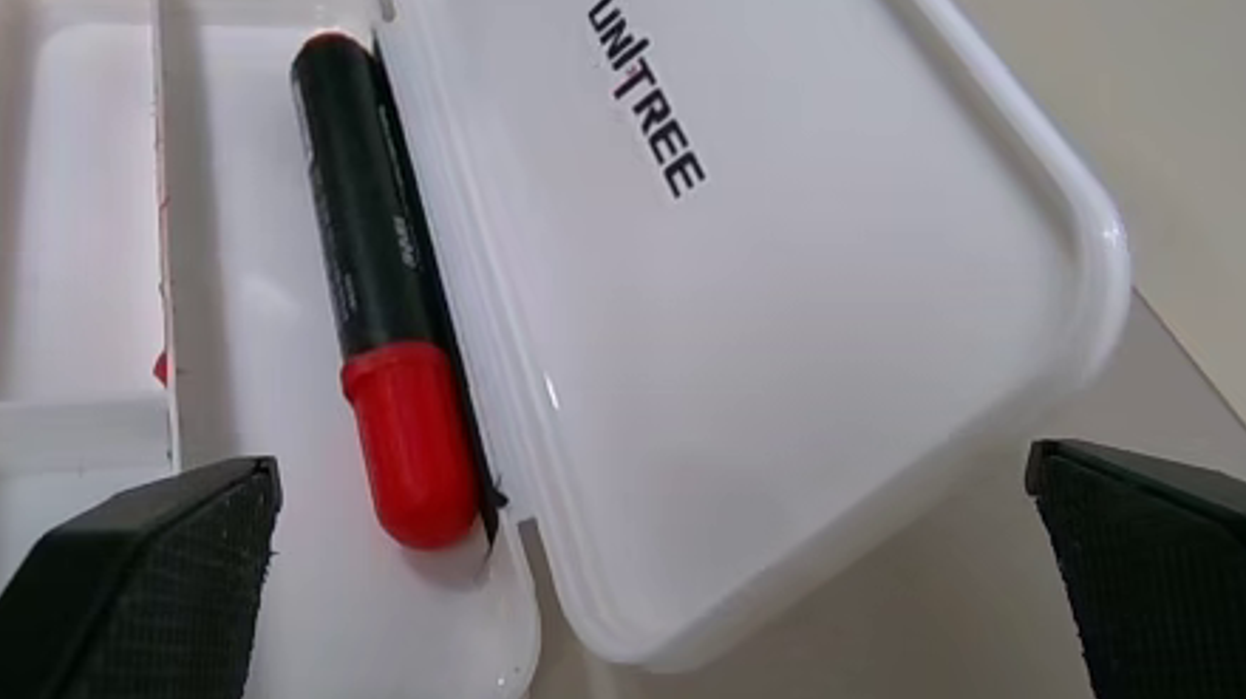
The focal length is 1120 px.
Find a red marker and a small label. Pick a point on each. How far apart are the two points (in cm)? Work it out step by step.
Red marker: at (400, 389), depth ≈ 18.3 cm
Small label: at (638, 91), depth ≈ 18.7 cm
Offset across the image ≈ 6.3 cm
Depth offset = 18.7 − 18.3 = 0.4 cm
Distance = √(offset across the image² + depth offset²) = √(6.3² + 0.4²) = 6.3 cm
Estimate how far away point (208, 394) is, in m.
0.193
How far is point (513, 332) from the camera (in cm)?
19.3
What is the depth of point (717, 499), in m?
0.149
